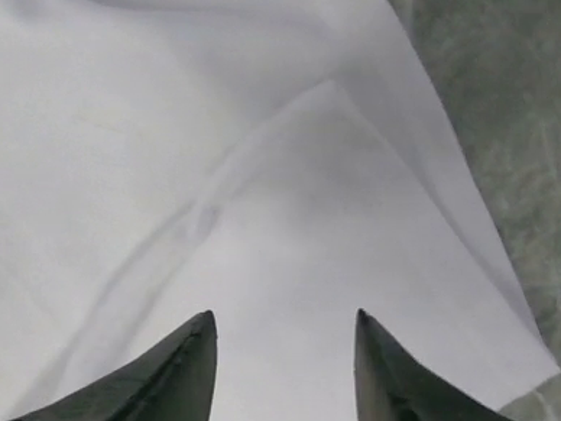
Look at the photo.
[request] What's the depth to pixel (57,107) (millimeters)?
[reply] 189 millimetres
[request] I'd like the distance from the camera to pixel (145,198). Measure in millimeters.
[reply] 197 millimetres
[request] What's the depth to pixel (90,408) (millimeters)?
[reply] 84 millimetres
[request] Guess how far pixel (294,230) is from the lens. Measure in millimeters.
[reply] 204 millimetres
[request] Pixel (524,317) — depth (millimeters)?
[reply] 219 millimetres
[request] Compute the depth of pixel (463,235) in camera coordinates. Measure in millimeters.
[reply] 210 millimetres
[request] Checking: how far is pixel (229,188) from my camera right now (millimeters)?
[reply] 199 millimetres
